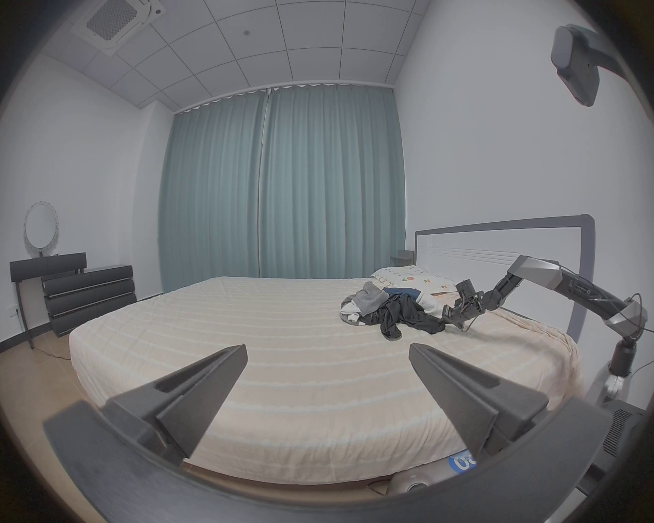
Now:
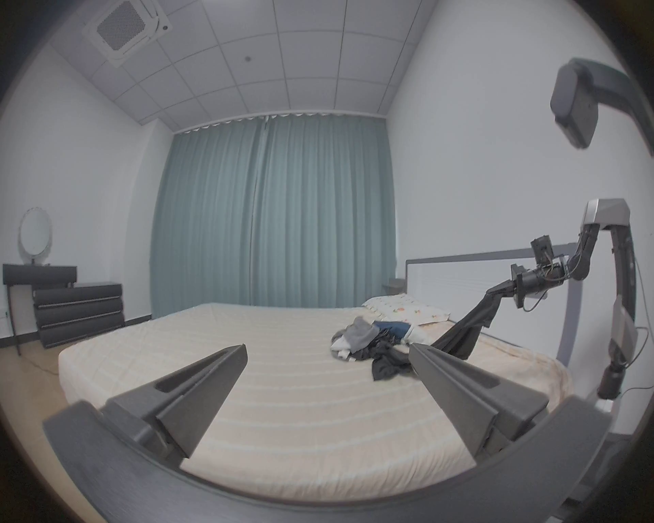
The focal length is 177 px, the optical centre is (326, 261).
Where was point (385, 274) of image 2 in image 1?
[394, 244]
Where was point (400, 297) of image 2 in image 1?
[409, 268]
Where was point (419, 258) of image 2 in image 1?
[428, 229]
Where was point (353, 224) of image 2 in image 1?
[361, 195]
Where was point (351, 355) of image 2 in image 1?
[360, 319]
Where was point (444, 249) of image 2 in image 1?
[454, 218]
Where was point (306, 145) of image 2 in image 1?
[311, 115]
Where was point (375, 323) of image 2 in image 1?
[385, 289]
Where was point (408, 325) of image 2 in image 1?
[418, 291]
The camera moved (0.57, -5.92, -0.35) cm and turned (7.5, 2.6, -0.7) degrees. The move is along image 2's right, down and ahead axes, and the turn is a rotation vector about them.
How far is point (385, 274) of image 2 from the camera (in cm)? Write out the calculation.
In image 1: (394, 244)
Lens distortion: small
Corrected for the turn = (394, 244) rotated by (-7.5, -2.6, 0.7) degrees = (385, 268)
Disparity in y = 268 - 274 = -6 px, too small to triangulate
Depth: about 202.7 cm
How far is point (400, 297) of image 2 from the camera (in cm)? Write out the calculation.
In image 1: (409, 268)
Lens distortion: small
Corrected for the turn = (409, 268) rotated by (-7.5, -2.6, 0.7) degrees = (400, 292)
Disparity in y = 292 - 297 = -5 px, too small to triangulate
Depth: about 156.7 cm
